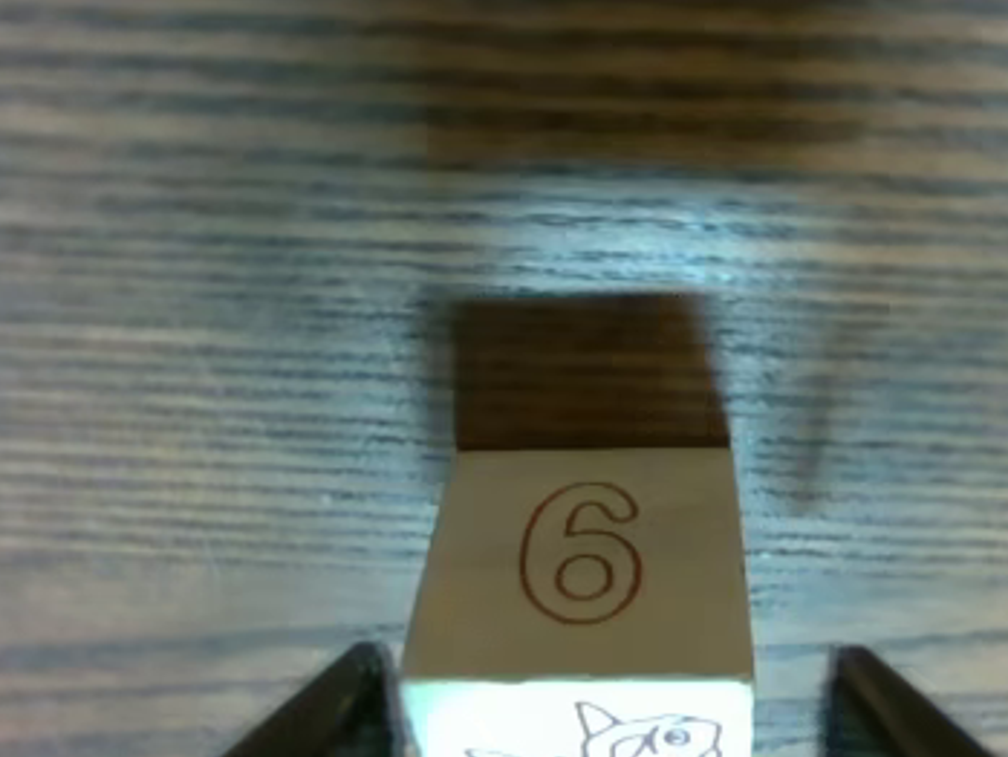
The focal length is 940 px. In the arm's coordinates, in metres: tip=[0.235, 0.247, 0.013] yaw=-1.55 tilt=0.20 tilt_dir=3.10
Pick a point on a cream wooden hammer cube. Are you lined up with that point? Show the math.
Cream wooden hammer cube: at (576, 668)
Spot straight below the gripper: (601, 695)
Error right in the image ≈ -0.003 m
Error up in the image ≈ 0.015 m
Image right, in the arm's axes = (cos(yaw), sin(yaw)) = (cos(-1.55), sin(-1.55)) = (0.021, -1.000)
Image up, in the arm's axes = (-sin(yaw), cos(yaw)) = (1.000, 0.021)
Move = error right × image right + error up × image up = -0.003 × (0.021, -1.000) + 0.015 × (1.000, 0.021) = (0.015, 0.003) m
New position = tip + move = (0.235, 0.247) + (0.015, 0.003) = (0.250, 0.250) m
Distance to move = √(0.015² + 0.003²) = 0.015 m
Lined up (within 0.02 m)? 0.015 < 0.02, so yes
